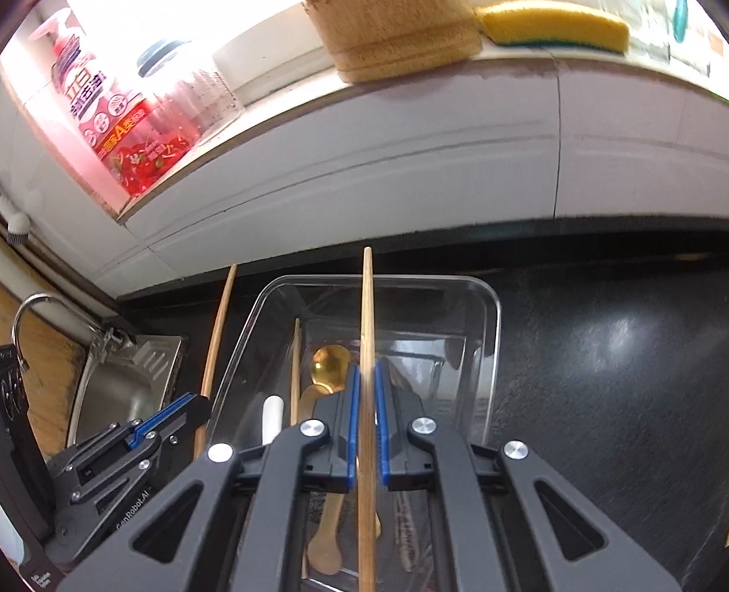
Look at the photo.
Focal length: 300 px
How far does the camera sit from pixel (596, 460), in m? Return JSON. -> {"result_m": 0.130}
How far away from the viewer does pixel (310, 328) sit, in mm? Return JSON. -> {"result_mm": 275}
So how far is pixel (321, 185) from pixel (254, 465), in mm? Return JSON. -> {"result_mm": 195}
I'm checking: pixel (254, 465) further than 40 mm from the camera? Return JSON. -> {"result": true}
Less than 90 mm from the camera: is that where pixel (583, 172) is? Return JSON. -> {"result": false}
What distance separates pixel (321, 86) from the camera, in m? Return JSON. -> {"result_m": 0.161}
